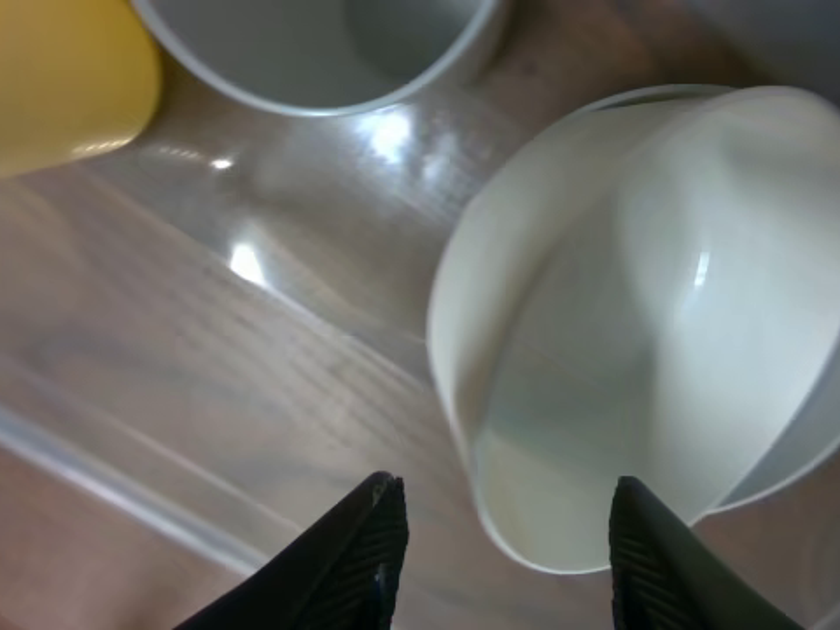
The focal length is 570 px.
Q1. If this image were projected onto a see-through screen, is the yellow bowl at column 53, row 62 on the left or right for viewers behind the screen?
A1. right

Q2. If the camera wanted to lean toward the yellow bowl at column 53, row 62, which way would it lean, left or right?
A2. left

